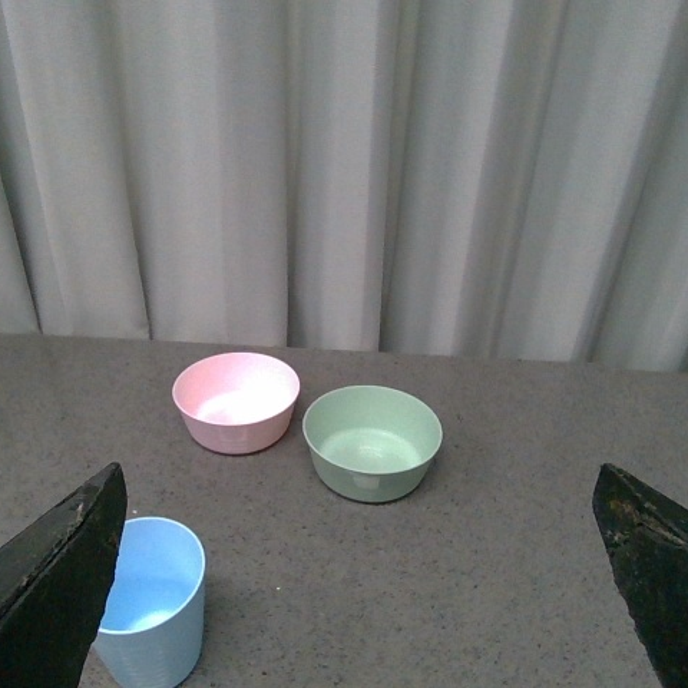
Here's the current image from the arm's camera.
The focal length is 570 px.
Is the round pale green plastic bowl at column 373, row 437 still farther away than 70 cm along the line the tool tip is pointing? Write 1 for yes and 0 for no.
0
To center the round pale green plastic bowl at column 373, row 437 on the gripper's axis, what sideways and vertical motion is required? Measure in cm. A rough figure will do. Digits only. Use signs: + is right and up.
(6, -27)
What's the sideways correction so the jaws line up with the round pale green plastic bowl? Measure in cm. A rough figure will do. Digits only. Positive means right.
6
